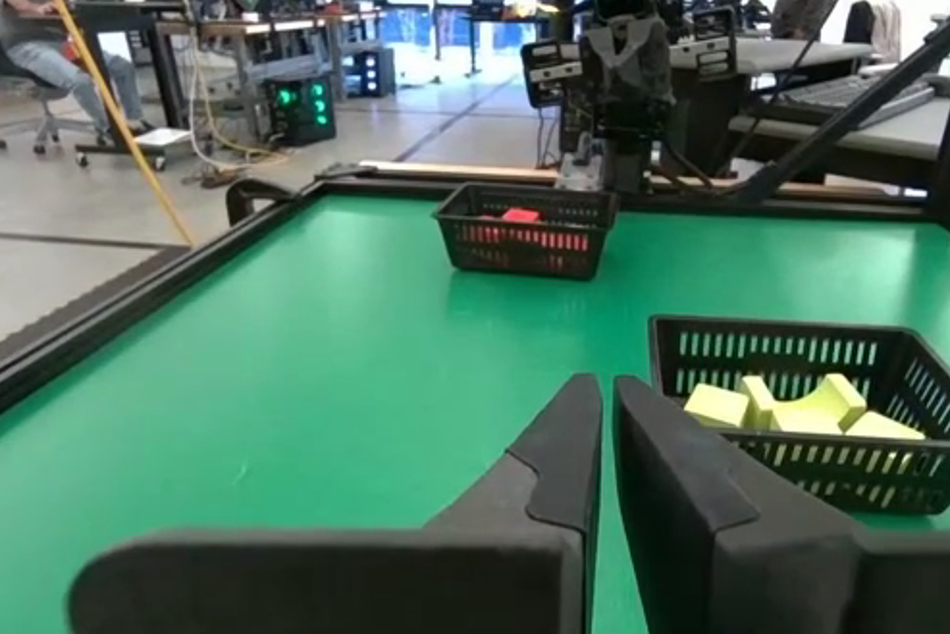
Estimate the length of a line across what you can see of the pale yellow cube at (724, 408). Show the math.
Real size ≈ 3.2 cm
Opposite edges: (688, 399), (746, 415)
Size in pixels = √((746 − 688)² + (415 − 399)²) = 60 px
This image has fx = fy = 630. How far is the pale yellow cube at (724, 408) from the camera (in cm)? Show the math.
Depth = focal length × real size / size in pixels = 630 × 3.2 / 60 = 33.6 cm
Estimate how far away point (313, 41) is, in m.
4.487
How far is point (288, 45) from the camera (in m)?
4.359
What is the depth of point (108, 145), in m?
4.045
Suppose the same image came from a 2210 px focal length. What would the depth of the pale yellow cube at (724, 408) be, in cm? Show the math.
Depth = focal length × real size / size in pixels = 2210 × 3.2 / 60 = 117.9 cm
